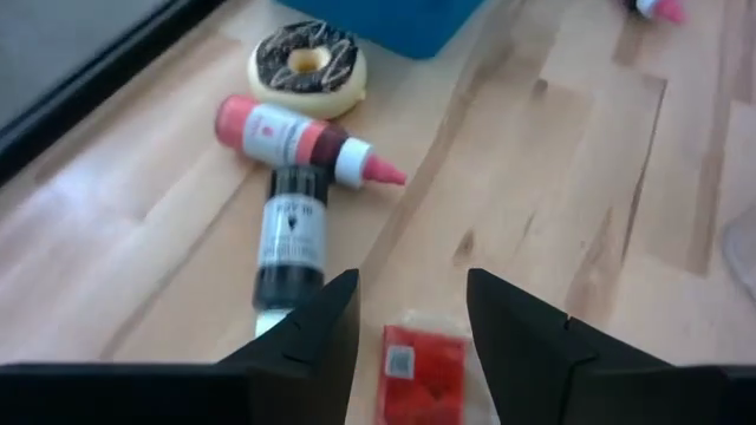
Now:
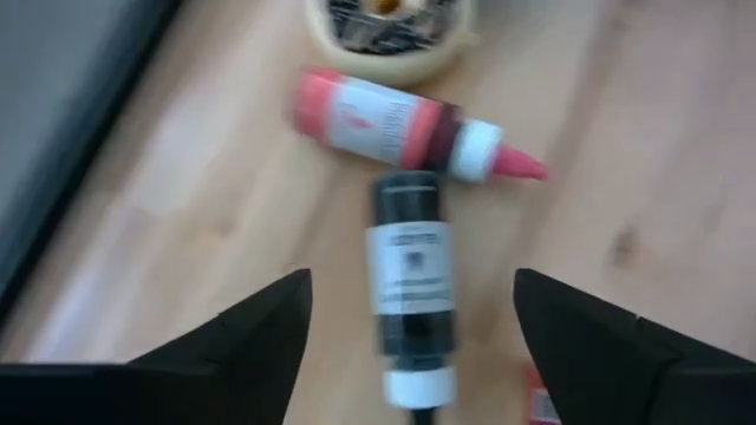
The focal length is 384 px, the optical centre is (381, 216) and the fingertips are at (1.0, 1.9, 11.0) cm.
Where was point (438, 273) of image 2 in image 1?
[308, 236]
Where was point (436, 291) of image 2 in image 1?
[303, 248]
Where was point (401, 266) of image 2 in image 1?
[281, 226]
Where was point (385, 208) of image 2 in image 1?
[277, 187]
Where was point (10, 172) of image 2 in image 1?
out of view
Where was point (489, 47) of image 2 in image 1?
[379, 106]
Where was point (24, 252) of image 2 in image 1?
out of view
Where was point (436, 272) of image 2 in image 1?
[306, 234]
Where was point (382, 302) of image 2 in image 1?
[263, 255]
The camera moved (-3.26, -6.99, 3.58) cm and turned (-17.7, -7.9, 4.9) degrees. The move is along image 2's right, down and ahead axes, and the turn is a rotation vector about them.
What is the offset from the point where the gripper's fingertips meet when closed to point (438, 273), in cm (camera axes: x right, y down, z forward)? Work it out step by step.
Same point in image 1: (308, 236)
Lens distortion: small
Corrected for the turn = (308, 236) rotated by (17.7, 7.9, -4.9) degrees = (358, 120)
Parallax in y = 120 - 273 = -153 px
Pixels from centre = 120 - 216 = -96 px
Depth = (focal length * move down - pixels from centre * move ahead) / parallax = (384 * (-6.99) - (-96) * 3.58) / (-153) = (-2684.16 - (-343.68)) / (-153) = -2340.48 / (-153) = 15.3 cm
Right of the camera = (x - centre x) * depth / focal length = (438 - 381) * 15.3 / 384 = 2.3 cm
Down from the camera = (y - centre y) * depth / focal length = (273 - 216) * 15.3 / 384 = 2.3 cm
Offset = (right, down, depth) - fingertips = (2.3, 2.3, 15.3) - (1.0, 1.9, 11.0) = (1.3, 0.4, 4.3) cm
Would closing now pinch that exact spot? no
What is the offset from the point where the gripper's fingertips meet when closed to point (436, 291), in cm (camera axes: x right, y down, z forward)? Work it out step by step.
Same point in image 1: (303, 248)
Lens distortion: small
Corrected for the turn = (303, 248) rotated by (17.7, 7.9, -4.9) degrees = (354, 133)
Parallax in y = 133 - 291 = -158 px
Pixels from centre = 133 - 216 = -83 px
Depth = (focal length * move down - pixels from centre * move ahead) / parallax = (384 * (-6.99) - (-83) * 3.58) / (-158) = (-2684.16 - (-297.14)) / (-158) = -2387.02 / (-158) = 15.1 cm
Right of the camera = (x - centre x) * depth / focal length = (436 - 381) * 15.1 / 384 = 2.2 cm
Down from the camera = (y - centre y) * depth / focal length = (291 - 216) * 15.1 / 384 = 2.9 cm
Offset = (right, down, depth) - fingertips = (2.2, 2.9, 15.1) - (1.0, 1.9, 11.0) = (1.2, 1.0, 4.1) cm
Would closing now pinch that exact spot? no
